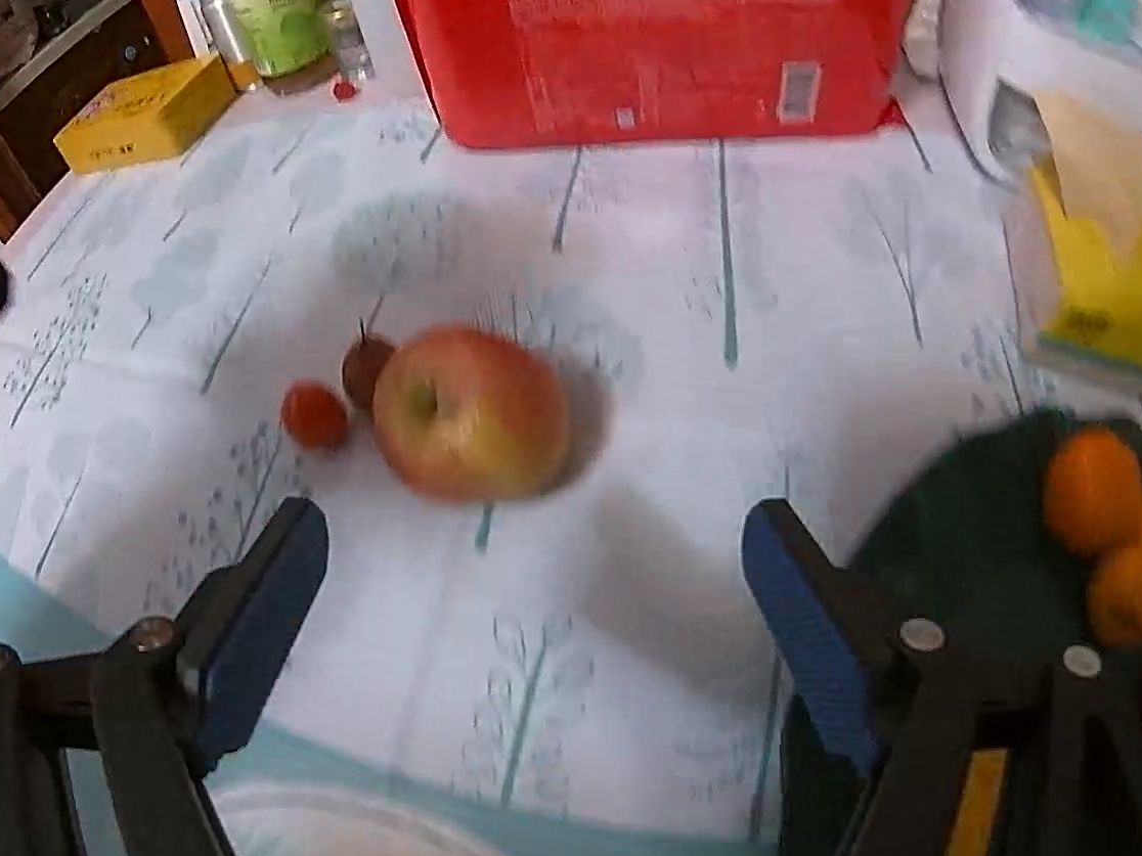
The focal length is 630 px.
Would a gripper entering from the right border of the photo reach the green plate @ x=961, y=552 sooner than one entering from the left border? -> yes
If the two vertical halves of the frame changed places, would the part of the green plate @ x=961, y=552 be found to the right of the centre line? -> no
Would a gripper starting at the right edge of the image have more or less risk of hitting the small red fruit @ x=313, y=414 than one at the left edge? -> less
